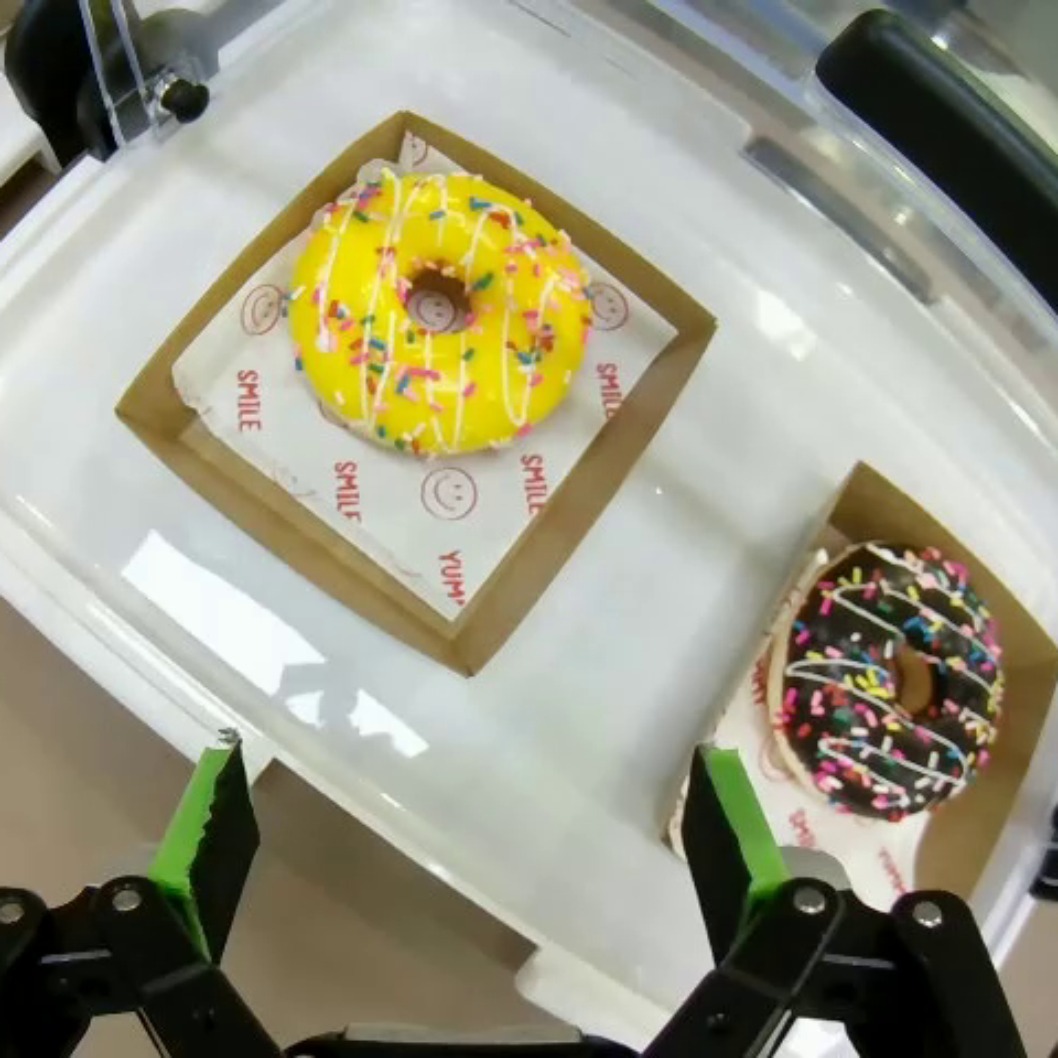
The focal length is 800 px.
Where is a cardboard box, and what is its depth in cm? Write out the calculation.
Location: (153, 408)
Endpoints: (249, 245), (599, 513)
Span in pixels = sqrt((599 - 249)^2 + (513 - 245)^2) = 441 px
Actual span ≈ 13.5 cm
Distance from the camera = focal length * actual span / span in pixels = 800 * 13.5 / 441 = 24.5 cm
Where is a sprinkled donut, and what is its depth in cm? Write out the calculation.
Location: (466, 384)
Endpoints: (308, 249), (570, 380)
Span in pixels = sqrt((570 - 308)^2 + (380 - 249)^2) = 293 px
Actual span ≈ 8.9 cm
Distance from the camera = focal length * actual span / span in pixels = 800 * 8.9 / 293 = 24.3 cm
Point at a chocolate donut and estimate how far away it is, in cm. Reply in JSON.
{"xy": [882, 671], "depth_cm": 22.1}
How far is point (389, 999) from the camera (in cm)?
23.3
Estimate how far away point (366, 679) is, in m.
0.24
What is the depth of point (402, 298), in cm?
23.6
